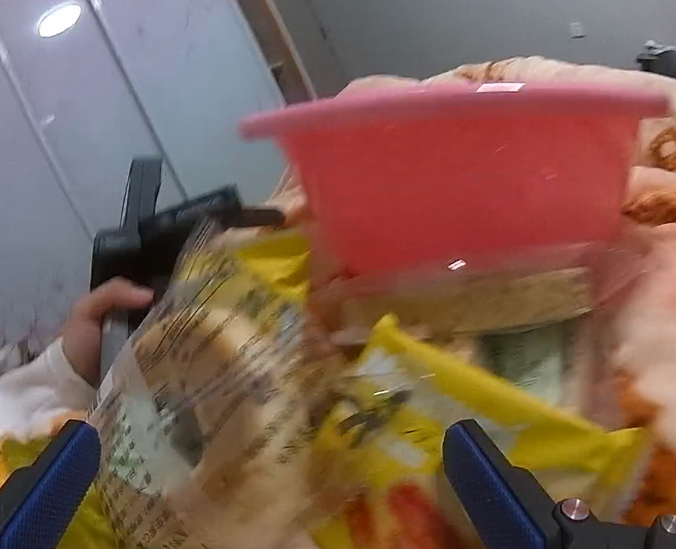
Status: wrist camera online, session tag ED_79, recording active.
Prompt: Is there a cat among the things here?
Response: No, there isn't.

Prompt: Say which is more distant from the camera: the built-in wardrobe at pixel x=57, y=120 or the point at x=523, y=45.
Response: the point at x=523, y=45

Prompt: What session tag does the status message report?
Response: The session tag is ED_79.

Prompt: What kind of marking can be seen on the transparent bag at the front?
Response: It has rows of small dark printed text running diagonally across it.

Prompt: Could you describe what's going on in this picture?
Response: A gripper with blue-padded fingers is close to a pile of packaged items, including a clear printed bag and yellow packets, with a pink plastic basin behind them. On the left, a hand is holding a black device. Soft peach and orange bedding and pale panels fill much of the background.

